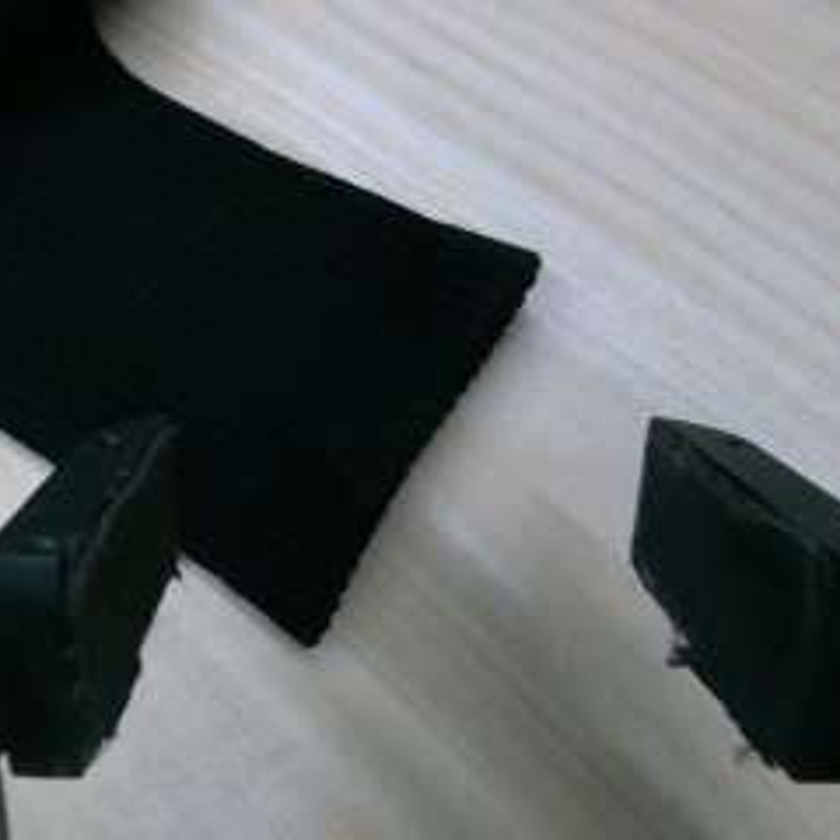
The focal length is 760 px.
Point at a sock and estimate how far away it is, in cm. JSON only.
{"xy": [57, 257], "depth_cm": 14.8}
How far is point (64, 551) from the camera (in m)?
0.066
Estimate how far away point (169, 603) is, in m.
0.133
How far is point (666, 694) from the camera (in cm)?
11.8
